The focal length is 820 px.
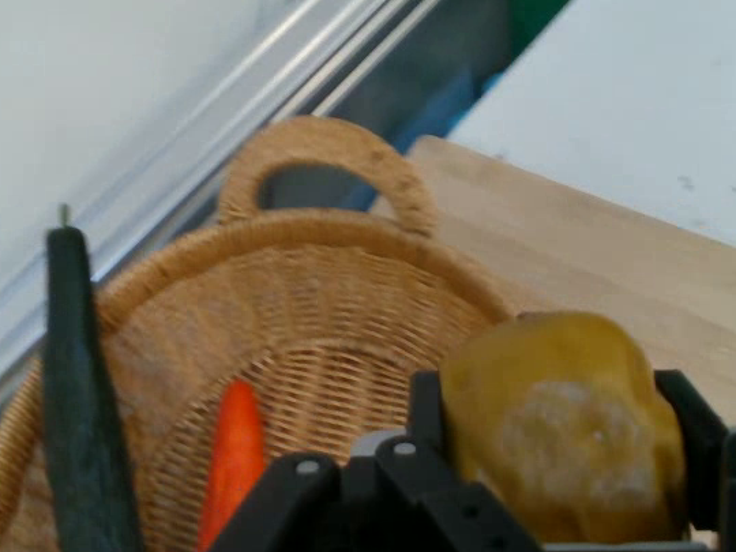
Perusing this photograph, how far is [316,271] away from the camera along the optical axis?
431mm

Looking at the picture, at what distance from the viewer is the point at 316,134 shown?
370 mm

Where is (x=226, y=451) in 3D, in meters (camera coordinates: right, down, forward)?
(-0.069, 0.086, 0.407)

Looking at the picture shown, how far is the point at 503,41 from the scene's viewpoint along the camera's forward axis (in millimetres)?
766

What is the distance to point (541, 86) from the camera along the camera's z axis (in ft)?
1.74

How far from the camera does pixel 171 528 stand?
41.9 centimetres

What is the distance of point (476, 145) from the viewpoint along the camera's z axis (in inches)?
20.32

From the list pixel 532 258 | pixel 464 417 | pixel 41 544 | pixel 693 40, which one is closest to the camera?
pixel 464 417

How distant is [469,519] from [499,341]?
0.202ft

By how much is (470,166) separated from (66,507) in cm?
28.6

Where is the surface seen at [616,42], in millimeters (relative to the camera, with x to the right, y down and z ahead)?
(162, -152, 535)

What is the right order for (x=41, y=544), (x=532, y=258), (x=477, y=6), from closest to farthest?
(x=41, y=544)
(x=532, y=258)
(x=477, y=6)

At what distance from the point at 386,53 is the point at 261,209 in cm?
27.2

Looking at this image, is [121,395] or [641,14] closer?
[121,395]

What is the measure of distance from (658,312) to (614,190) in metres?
0.09

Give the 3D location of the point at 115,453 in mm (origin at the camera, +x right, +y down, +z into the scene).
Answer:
(-109, 77, 364)

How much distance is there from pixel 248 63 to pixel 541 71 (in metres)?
0.21

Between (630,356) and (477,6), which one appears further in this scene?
(477,6)

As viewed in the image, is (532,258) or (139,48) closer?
(532,258)

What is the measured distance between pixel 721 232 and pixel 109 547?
35.1 cm

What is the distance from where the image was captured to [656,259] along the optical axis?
44.4 cm

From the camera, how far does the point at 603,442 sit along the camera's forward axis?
14.1 cm

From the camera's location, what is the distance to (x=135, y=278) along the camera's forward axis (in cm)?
40.9
